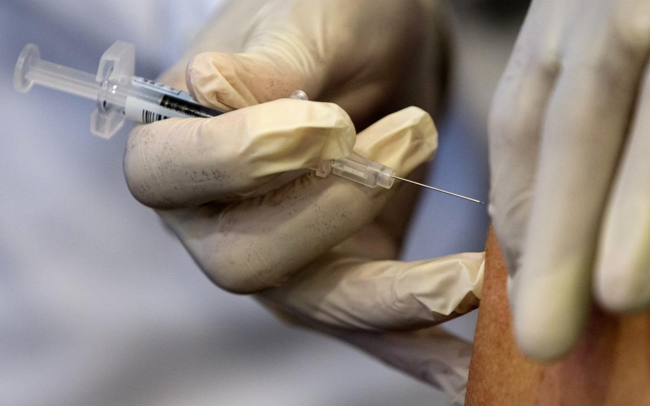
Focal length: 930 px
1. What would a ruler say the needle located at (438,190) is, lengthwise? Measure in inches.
around 1.0 inches
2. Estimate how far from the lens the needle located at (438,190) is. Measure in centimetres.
around 24.4 centimetres
